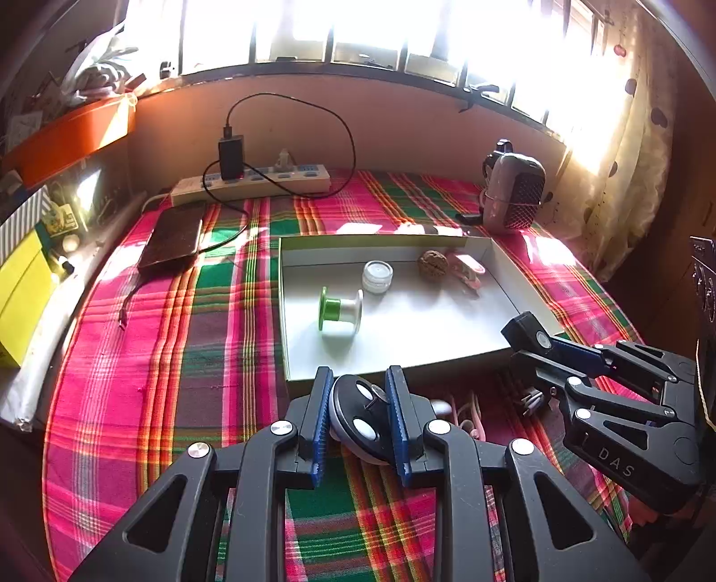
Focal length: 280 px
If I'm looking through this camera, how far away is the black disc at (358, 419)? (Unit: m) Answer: around 0.099 m
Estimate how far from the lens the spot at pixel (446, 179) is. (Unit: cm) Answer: around 55.4 cm
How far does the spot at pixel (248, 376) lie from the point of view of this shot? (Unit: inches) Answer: around 7.1 in
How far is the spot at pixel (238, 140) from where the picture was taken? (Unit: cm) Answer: around 32.8 cm
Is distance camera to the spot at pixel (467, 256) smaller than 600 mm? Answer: yes
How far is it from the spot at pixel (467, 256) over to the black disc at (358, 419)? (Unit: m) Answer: around 0.235 m
